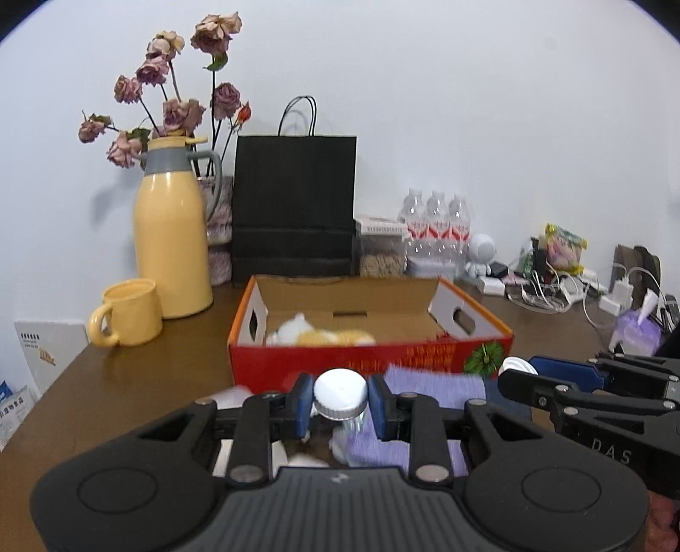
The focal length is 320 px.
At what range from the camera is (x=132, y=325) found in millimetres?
397

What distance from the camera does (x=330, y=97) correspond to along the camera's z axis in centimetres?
63.7

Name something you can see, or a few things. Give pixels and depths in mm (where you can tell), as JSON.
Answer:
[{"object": "white screw lid", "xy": [340, 393], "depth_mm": 137}, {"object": "black paper bag", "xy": [293, 207], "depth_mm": 626}, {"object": "lavender cloth", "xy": [434, 389]}, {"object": "yellow thermos jug", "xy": [171, 238], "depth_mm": 459}, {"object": "yellow mug", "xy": [128, 315], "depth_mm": 390}, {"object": "red cardboard box", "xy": [364, 360], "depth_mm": 321}]

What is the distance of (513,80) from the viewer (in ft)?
2.09

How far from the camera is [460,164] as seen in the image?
2.393ft

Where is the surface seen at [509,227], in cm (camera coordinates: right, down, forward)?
(49.2, -23.1, 80.9)

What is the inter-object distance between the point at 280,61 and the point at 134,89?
13.93 inches

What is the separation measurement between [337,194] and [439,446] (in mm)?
609

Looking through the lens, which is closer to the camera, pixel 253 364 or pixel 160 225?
pixel 253 364

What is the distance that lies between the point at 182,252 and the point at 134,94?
37.0 cm

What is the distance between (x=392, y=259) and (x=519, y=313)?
310mm

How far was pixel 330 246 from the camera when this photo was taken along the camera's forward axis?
659 mm

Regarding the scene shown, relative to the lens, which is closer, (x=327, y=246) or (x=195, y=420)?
(x=195, y=420)

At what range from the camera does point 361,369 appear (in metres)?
0.33

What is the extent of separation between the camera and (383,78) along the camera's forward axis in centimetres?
62.7

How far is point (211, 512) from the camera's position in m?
0.05

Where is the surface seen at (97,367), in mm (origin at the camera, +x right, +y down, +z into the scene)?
(-344, 85, 344)

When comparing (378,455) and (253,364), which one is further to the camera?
(253,364)
